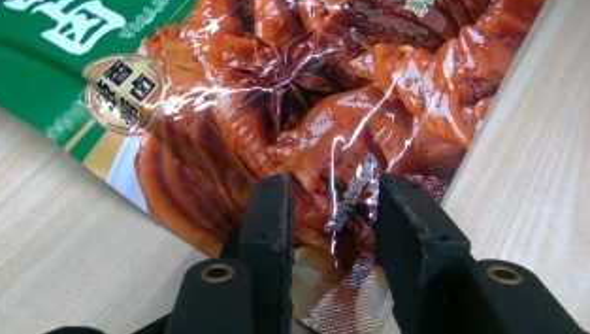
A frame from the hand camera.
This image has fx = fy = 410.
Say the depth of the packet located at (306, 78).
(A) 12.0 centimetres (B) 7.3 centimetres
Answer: A
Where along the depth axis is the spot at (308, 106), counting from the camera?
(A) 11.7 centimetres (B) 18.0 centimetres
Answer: A
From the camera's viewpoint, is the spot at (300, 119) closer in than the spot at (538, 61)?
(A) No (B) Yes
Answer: B
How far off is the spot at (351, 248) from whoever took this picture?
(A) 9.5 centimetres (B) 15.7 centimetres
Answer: A
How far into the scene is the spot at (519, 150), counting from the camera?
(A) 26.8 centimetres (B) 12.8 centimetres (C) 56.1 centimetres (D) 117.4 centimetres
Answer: B
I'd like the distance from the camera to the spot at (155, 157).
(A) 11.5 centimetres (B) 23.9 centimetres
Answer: A
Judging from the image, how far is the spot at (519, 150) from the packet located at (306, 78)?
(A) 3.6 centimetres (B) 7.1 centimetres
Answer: B
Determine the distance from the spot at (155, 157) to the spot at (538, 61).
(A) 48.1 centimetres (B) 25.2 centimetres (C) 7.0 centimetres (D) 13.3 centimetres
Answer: D
